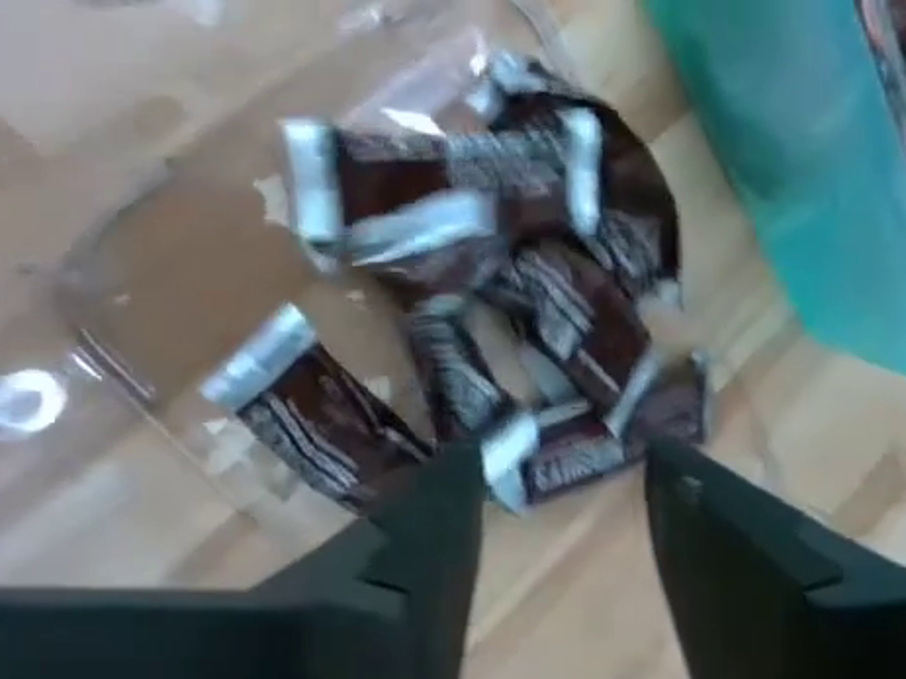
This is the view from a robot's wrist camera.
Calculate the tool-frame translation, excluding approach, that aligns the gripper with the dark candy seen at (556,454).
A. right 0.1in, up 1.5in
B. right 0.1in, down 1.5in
B. right 0.1in, down 1.5in
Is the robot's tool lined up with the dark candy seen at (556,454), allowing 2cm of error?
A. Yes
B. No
B. No
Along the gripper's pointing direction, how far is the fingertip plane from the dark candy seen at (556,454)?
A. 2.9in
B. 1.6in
A. 2.9in
